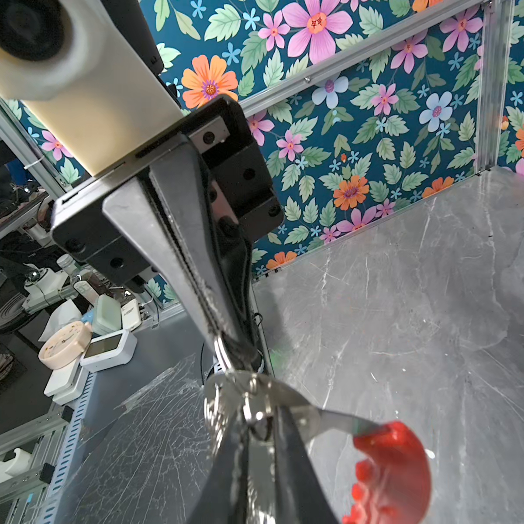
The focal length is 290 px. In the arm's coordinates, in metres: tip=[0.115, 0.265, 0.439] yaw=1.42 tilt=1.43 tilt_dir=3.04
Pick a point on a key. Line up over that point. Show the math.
Key: at (258, 415)
Where the gripper would land: below the picture
Gap right in the picture: about 0.004 m
Gap up in the picture: about -0.004 m
Picture right, in the arm's axes = (cos(yaw), sin(yaw)) = (cos(1.42), sin(1.42)) = (0.150, 0.989)
Picture up, in the arm's axes = (-sin(yaw), cos(yaw)) = (-0.989, 0.150)
Move = gap right * picture right + gap up * picture up = 0.004 * (0.150, 0.989) + (-0.004) * (-0.989, 0.150) = (0.005, 0.003) m
New position = tip + move = (0.115, 0.265) + (0.005, 0.003) = (0.120, 0.268) m
Length of the move = sqrt(0.005^2 + 0.003^2) = 0.006 m
Lined up to begin with (within 0.02 m)? 0.006 < 0.02, so yes
